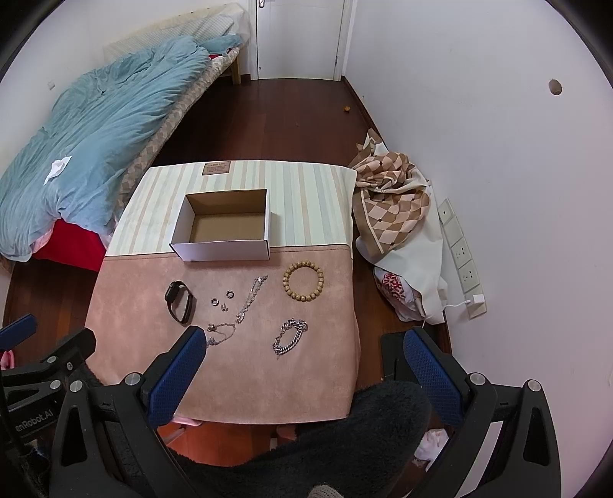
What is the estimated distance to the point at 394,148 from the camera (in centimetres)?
115.5

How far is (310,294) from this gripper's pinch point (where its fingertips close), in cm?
28.5

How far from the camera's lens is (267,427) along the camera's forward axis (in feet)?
2.10

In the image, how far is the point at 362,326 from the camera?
834 mm

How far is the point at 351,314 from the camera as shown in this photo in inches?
16.06

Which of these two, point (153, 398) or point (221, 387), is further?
point (221, 387)

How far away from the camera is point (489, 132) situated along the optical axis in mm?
472

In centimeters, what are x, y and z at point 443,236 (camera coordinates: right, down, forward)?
(53.2, -9.3, 79.2)

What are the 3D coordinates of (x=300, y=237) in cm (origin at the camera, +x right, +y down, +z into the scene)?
(-0.9, -4.6, 47.3)

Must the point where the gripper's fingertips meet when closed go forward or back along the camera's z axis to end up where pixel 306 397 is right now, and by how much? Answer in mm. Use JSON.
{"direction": "forward", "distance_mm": 205}

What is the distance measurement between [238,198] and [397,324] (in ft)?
2.39

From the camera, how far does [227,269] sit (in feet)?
1.41

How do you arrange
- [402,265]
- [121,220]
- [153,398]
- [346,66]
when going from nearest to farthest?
[153,398] < [121,220] < [402,265] < [346,66]

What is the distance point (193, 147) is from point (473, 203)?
1535mm

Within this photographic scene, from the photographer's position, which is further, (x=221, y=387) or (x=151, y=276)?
(x=151, y=276)

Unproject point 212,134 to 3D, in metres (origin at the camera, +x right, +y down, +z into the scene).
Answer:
(-0.623, -0.855, 1.349)

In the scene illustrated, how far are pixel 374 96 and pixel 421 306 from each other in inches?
56.26

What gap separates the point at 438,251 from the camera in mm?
771

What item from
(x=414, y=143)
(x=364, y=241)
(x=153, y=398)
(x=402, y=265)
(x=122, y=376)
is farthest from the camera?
(x=414, y=143)

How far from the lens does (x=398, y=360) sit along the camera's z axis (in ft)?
2.50

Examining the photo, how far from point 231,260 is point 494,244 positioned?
707mm

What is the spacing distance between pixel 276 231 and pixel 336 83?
2312 mm

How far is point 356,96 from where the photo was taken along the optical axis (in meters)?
1.64

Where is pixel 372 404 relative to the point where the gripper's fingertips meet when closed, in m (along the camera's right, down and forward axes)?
(0.107, 0.193, 0.184)

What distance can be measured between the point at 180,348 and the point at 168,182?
600mm

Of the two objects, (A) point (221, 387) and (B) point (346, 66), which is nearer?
(A) point (221, 387)

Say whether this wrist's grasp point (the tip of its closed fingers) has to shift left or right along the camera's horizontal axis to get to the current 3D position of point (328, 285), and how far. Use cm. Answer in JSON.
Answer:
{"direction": "right", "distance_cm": 4.2}
